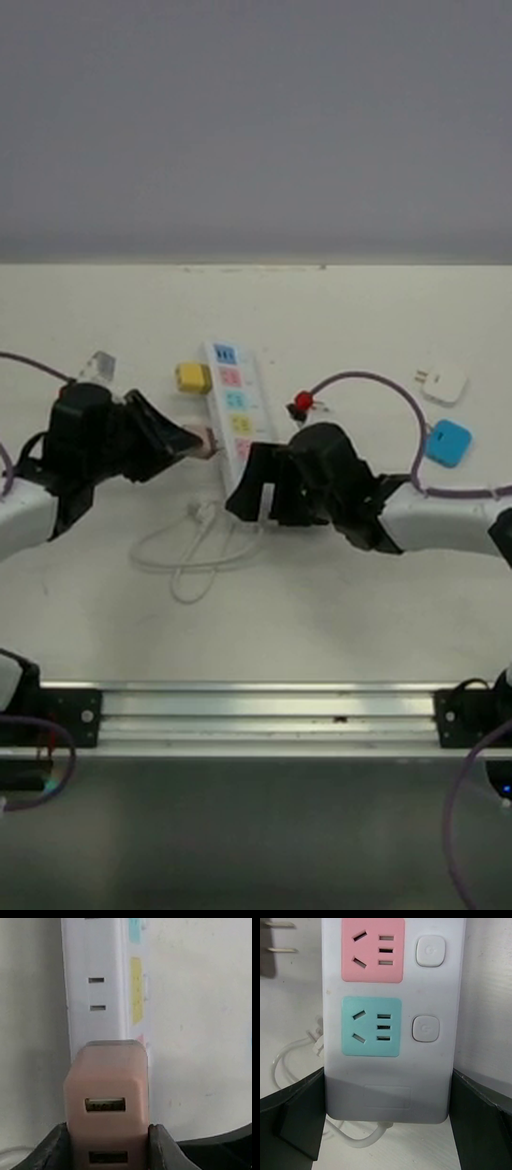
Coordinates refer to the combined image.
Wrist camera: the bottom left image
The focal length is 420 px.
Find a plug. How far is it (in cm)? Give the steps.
Location: (107, 1121)
Edge pixels: (66, 1114), (148, 1111)
Size in the image = sqrt((148 - 66)^2 + (1114 - 1111)^2) = 82 px
Real size ≈ 2.5 cm
Depth = focal length * real size / size in the image = 420 * 2.5 / 82 = 12.8 cm
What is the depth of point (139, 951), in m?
0.222
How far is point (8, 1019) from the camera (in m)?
0.220
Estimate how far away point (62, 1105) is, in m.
0.256
